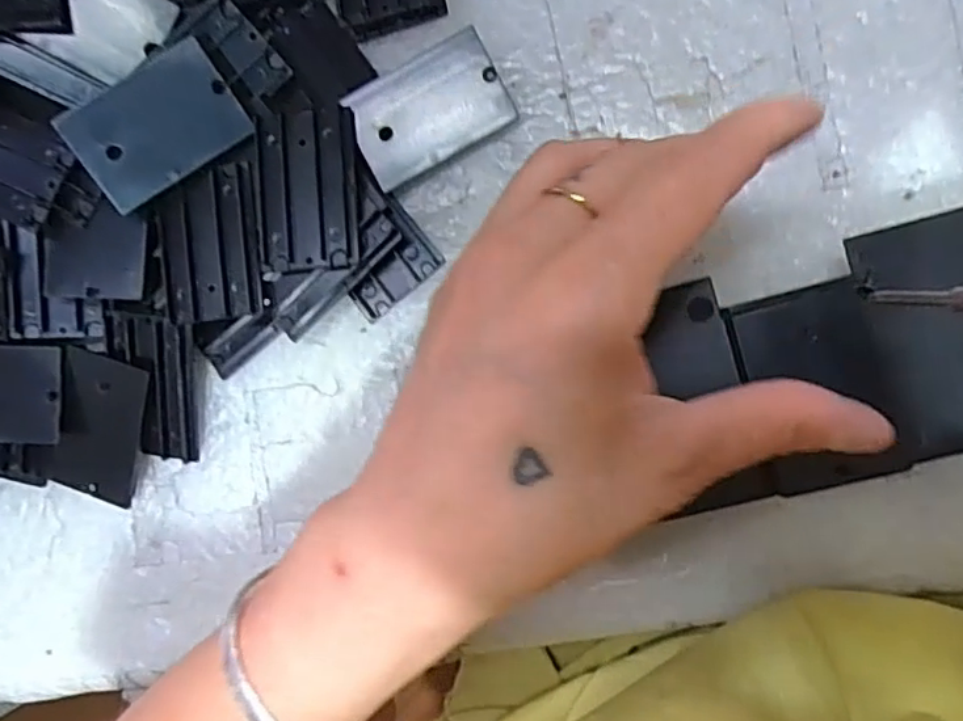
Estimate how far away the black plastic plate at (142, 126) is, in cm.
25.7
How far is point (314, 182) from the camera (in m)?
0.26
